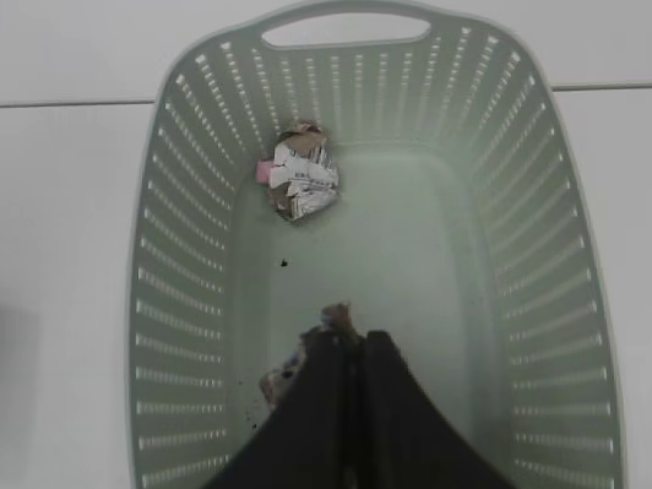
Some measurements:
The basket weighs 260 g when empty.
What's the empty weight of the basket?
260 g
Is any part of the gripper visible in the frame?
Yes, its dark shape shows at the bottom of the frame.
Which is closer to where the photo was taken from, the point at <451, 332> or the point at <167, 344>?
The point at <167, 344>.
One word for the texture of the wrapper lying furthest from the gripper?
crumpled
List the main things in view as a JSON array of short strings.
["plastic basket", "crumpled wrapper near the far end", "second crumpled piece by the gripper", "small dark speck", "dark gripper", "white surface"]
